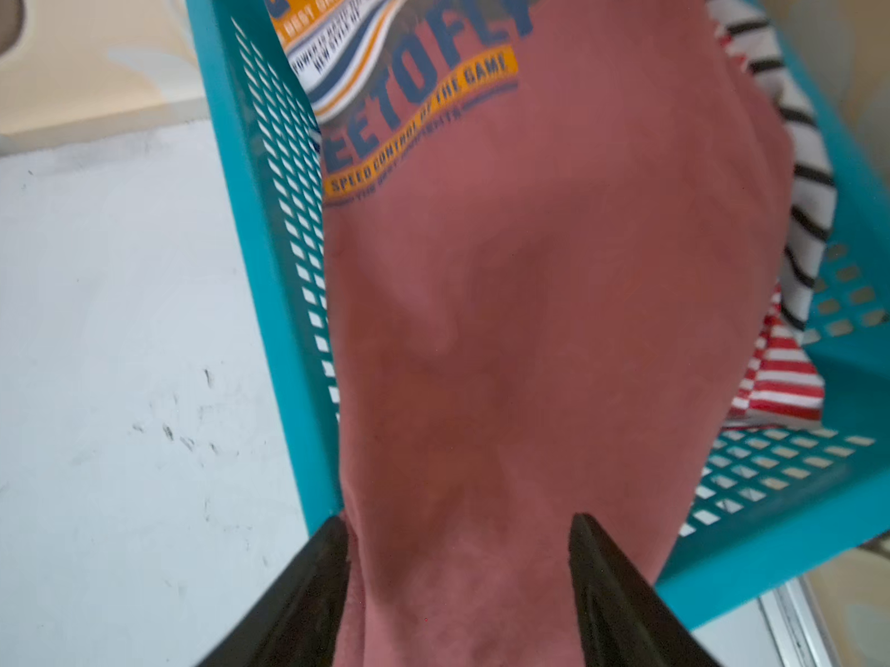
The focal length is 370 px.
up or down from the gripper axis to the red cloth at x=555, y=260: up
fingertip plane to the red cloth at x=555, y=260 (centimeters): 8.8
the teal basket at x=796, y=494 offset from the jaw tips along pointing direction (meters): 0.033
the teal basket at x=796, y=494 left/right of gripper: right
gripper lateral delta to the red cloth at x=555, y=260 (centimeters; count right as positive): 4.2
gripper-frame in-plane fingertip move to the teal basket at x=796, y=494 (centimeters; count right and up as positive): 12.6, -2.7
